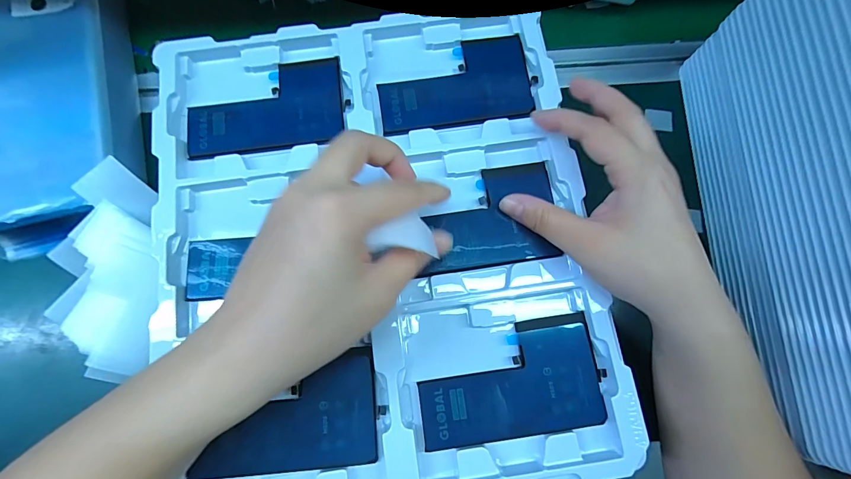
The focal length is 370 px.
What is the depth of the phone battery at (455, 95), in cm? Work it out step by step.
Edges: (377, 94), (528, 73)
Physical span: about 11.0 cm
Span in pixels = sqrt((528 - 377)^2 + (94 - 73)^2) = 152 px
Depth = focal length * physical span / span in pixels = 370 * 11.0 / 152 = 26.8 cm
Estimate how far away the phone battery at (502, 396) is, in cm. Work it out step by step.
Edges: (419, 399), (598, 369)
Physical span: about 11.0 cm
Span in pixels = sqrt((598 - 419)^2 + (399 - 369)^2) = 181 px
Depth = focal length * physical span / span in pixels = 370 * 11.0 / 181 = 22.5 cm
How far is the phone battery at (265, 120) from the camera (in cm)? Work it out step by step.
Edges: (187, 121), (342, 100)
Physical span: about 11.1 cm
Span in pixels = sqrt((342 - 187)^2 + (121 - 100)^2) = 156 px
Depth = focal length * physical span / span in pixels = 370 * 11.1 / 156 = 26.3 cm
